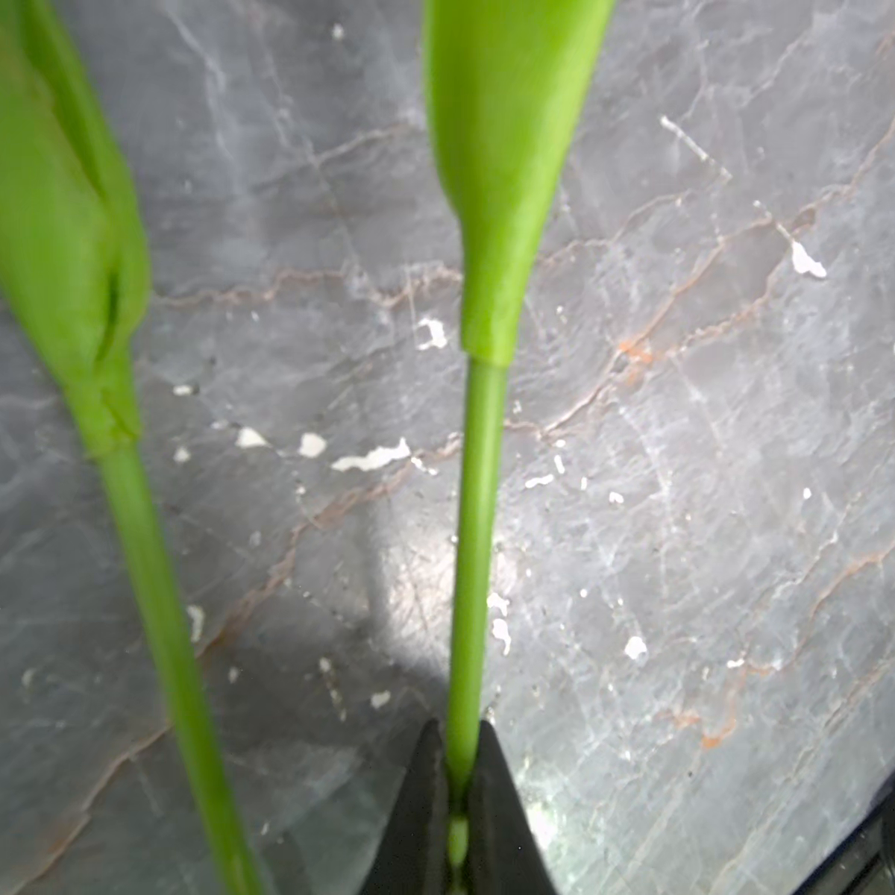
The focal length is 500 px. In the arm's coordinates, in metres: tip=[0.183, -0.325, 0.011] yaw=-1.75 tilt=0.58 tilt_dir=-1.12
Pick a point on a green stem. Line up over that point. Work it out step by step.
Green stem: at (183, 682)
Going straight down, the gripper lands at: (450, 722)
Error right in the image ~ -0.045 m
Error up in the image ~ 0.023 m
Image right, in the arm's axes = (cos(yaw), sin(yaw)) = (cos(-1.75), sin(-1.75)) = (-0.178, -0.984)
Image up, in the arm's axes = (-sin(yaw), cos(yaw)) = (0.984, -0.178)
Move = error right * image right + error up * image up = -0.045 * (-0.178, -0.984) + 0.023 * (0.984, -0.178) = (0.031, 0.040) m
New position = tip + move = (0.183, -0.325) + (0.031, 0.040) = (0.214, -0.285) m
Length of the move = sqrt(0.031**2 + 0.040**2) = 0.051 m
Lined up already (within 0.02 m)? 0.051 >= 0.02, so no
